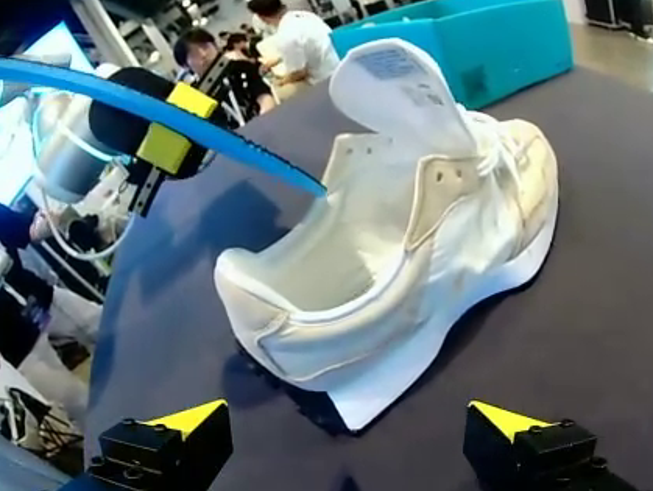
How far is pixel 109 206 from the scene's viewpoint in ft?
11.908

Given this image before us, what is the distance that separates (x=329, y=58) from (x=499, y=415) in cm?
215.7

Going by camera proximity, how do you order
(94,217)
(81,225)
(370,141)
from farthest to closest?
(94,217), (81,225), (370,141)

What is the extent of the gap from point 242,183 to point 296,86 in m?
1.719

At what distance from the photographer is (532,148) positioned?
0.206m

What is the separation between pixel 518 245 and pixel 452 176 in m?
0.081

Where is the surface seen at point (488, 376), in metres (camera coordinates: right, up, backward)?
(0.097, -0.077, -0.168)

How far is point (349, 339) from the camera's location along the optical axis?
0.145 m

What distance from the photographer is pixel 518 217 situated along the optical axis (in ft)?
0.599

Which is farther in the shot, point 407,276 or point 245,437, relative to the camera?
point 245,437

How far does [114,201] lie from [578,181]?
466.8 centimetres

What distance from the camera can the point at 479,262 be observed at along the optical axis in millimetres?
173

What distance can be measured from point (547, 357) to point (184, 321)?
0.349m

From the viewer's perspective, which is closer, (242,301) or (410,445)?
(242,301)

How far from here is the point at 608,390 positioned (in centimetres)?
12.2

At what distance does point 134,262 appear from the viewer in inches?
21.47

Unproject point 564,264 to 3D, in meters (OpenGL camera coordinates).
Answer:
(0.172, -0.008, -0.193)

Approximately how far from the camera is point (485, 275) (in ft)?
0.596

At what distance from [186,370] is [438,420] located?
9.49 inches

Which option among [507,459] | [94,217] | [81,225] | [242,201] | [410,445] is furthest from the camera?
[94,217]

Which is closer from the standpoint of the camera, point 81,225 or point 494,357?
point 494,357

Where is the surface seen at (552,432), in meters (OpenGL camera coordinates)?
(0.061, -0.049, -0.062)

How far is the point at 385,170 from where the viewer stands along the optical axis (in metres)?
0.198
